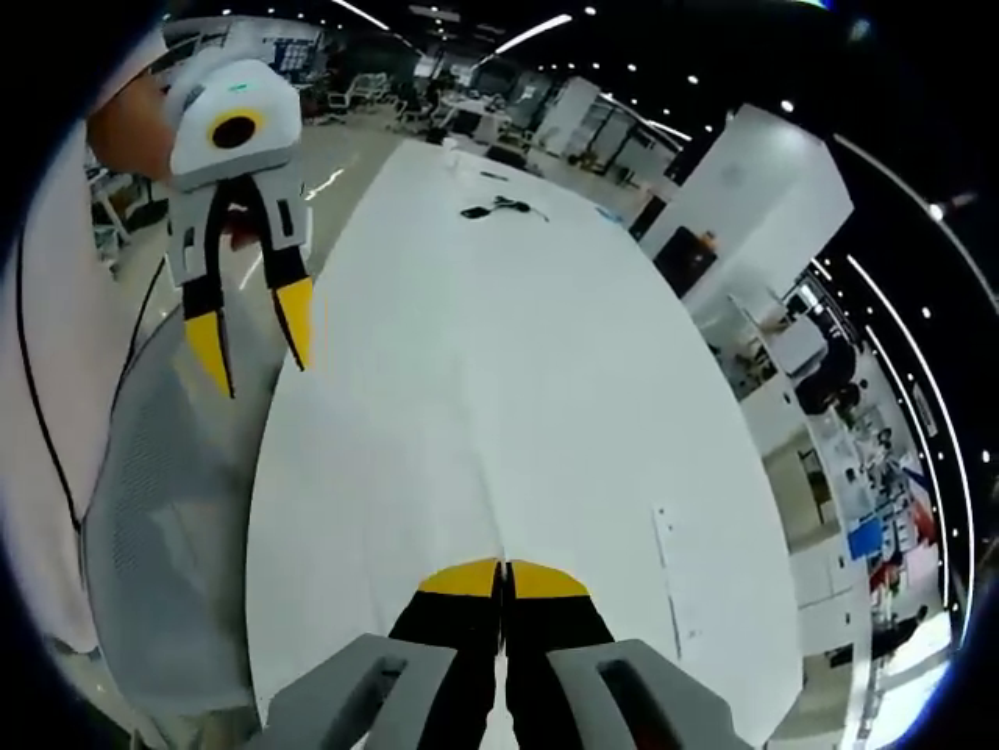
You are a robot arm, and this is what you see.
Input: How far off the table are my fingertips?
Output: 24.7 centimeters
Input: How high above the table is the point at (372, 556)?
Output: 0.0 centimeters
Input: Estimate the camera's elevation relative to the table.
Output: 36.9 centimeters
